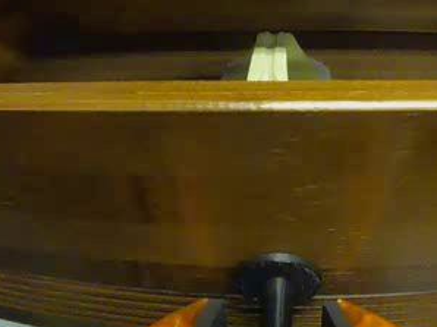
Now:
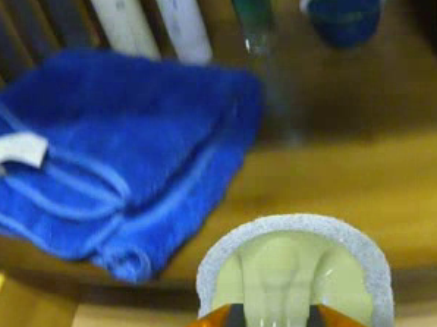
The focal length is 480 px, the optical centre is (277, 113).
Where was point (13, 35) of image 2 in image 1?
out of view
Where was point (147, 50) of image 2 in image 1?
out of view
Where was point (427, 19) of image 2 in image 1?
out of view
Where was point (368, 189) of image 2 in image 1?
out of view
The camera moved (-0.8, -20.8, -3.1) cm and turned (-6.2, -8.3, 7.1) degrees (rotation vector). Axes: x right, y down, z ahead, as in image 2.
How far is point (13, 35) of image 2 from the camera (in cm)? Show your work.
In image 1: out of view, so can't triangulate
Estimated depth ≈ 37.3 cm
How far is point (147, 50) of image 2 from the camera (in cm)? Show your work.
In image 1: out of view, so can't triangulate
Estimated depth ≈ 45.6 cm
